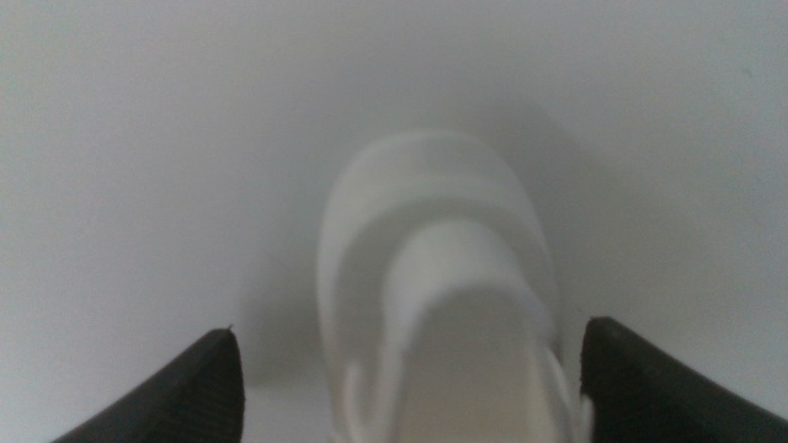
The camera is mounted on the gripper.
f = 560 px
what's the side-to-side gap from the fingers to the shoe at (437, 309)
I need it in mm.
4 to the right
Find the gripper-frame vertical offset from the pointing axis to the shoe at (437, 309). I need it in mm.
9 up
